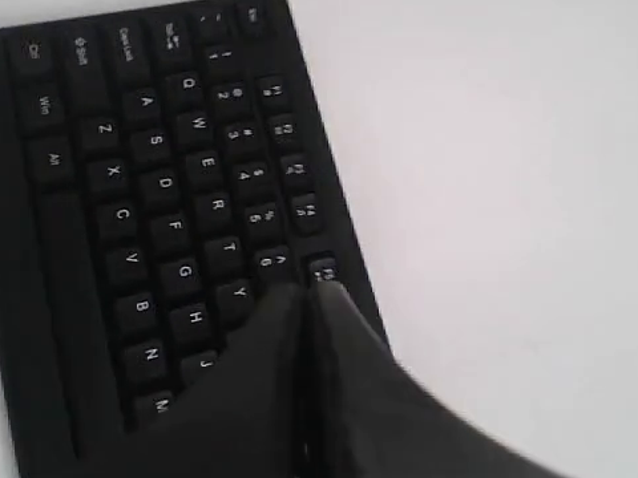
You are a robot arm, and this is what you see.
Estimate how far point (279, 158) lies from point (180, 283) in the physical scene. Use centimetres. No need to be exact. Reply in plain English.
roughly 7 cm

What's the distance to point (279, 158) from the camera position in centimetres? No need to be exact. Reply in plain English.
28 cm, roughly.

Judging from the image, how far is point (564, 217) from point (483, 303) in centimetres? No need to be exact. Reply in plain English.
It comes to 6 cm.

